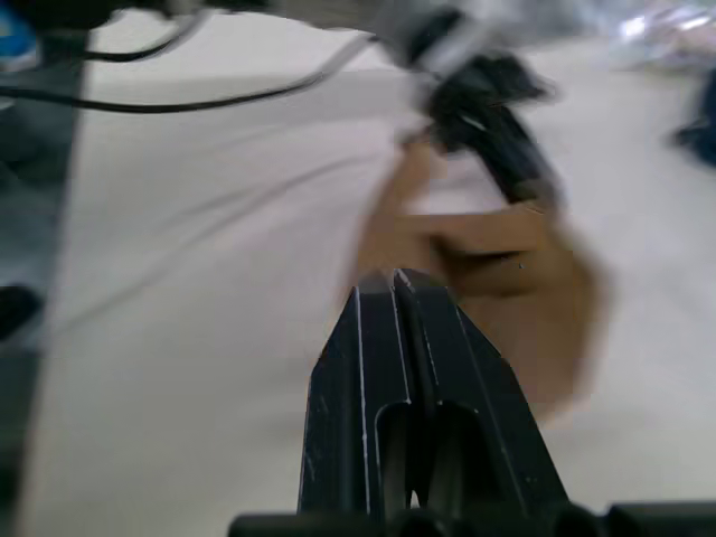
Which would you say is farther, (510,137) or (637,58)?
(637,58)

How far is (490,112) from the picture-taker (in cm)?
25.1

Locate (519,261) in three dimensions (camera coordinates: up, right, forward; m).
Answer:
(0.002, 0.070, 0.192)

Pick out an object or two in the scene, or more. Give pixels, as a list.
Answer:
- blurred box (492, 275)

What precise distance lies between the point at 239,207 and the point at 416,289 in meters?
0.22

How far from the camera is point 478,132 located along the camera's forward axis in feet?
0.82

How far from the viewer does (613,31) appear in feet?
1.53

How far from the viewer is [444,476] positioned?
6.2 centimetres

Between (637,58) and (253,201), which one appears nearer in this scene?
(253,201)

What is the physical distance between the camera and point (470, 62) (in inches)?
10.20

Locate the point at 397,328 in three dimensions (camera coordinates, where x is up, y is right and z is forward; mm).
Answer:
(-10, 6, 71)

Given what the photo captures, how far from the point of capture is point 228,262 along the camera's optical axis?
253mm

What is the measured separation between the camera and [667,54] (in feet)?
1.45

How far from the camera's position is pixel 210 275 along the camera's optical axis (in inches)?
9.72

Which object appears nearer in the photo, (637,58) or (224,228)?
(224,228)

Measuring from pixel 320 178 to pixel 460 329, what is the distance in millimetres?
240

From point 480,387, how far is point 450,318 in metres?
0.01

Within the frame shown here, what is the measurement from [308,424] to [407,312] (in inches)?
0.98
